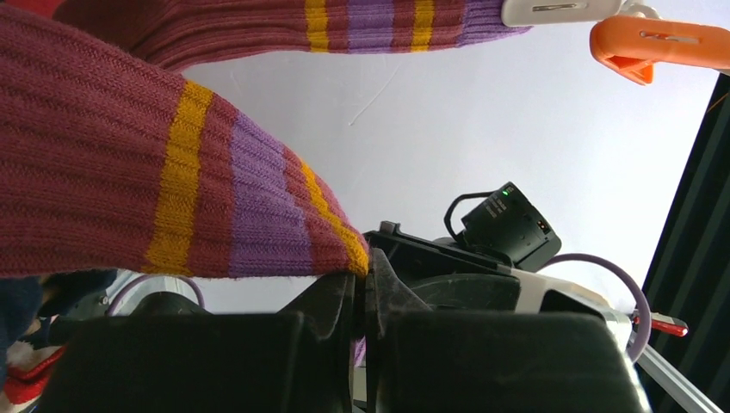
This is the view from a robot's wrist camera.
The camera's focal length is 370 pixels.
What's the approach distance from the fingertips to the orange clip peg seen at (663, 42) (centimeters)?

Approximately 5.3 cm

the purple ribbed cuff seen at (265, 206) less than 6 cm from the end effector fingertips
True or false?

True

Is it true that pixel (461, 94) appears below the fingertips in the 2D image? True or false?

False

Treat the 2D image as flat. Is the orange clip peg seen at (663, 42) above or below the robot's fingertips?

Above

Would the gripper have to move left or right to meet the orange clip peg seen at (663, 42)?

Right

